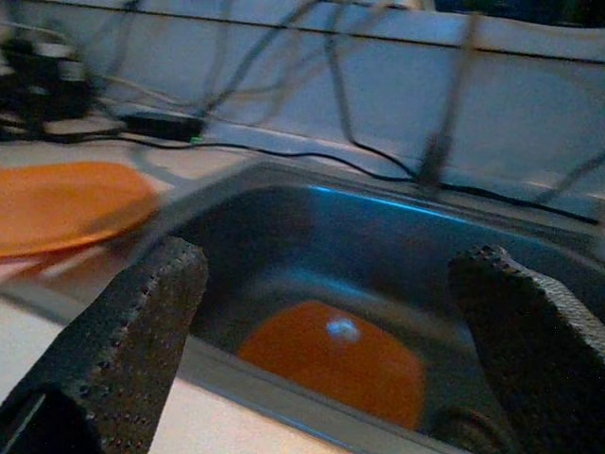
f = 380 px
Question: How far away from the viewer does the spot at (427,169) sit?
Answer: approximately 519 millimetres

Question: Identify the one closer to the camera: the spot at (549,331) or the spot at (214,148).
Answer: the spot at (549,331)

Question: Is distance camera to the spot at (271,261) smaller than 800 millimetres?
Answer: yes

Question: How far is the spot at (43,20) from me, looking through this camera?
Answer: approximately 778 millimetres

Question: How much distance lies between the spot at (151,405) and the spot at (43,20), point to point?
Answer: approximately 974 millimetres

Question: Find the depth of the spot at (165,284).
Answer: approximately 78 millimetres

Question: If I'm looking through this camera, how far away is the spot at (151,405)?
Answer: approximately 71 millimetres

